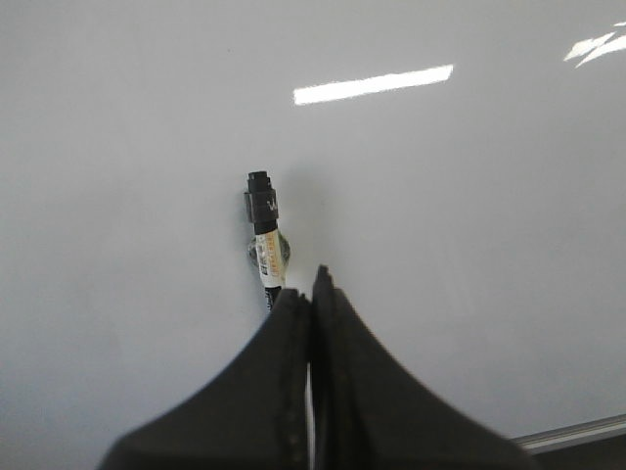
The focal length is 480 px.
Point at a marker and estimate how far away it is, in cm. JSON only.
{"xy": [261, 206], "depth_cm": 32.6}
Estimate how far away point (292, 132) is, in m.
0.349
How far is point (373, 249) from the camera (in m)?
0.366
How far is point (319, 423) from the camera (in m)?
0.091
